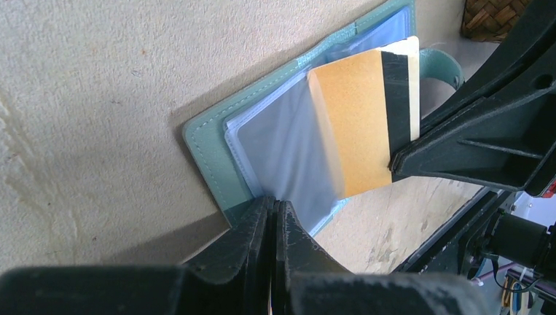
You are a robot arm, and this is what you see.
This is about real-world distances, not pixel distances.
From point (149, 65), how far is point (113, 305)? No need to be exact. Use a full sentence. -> The distance separating point (149, 65) and point (113, 305) is roughly 4 inches.
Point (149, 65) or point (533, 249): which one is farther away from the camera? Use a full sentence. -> Of the pair point (149, 65) and point (533, 249), the one farther out is point (533, 249).
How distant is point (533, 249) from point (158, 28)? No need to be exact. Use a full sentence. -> Point (533, 249) lies at a distance from point (158, 28) of about 20 inches.
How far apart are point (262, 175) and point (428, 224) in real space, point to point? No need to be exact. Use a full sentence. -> Measured point to point, point (262, 175) and point (428, 224) are 10 inches apart.
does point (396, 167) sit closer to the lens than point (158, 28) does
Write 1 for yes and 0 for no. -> 0
